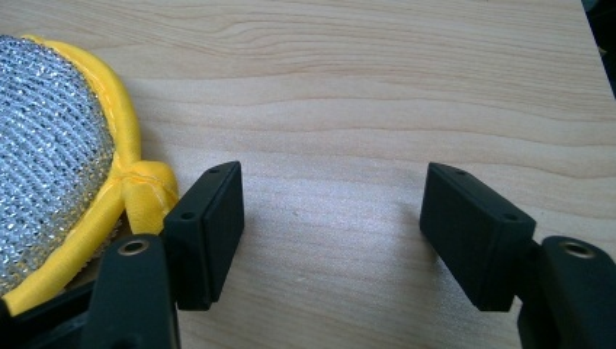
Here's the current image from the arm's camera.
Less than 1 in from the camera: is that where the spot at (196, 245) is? no
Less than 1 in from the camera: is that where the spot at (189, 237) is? no
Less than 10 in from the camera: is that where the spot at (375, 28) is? yes
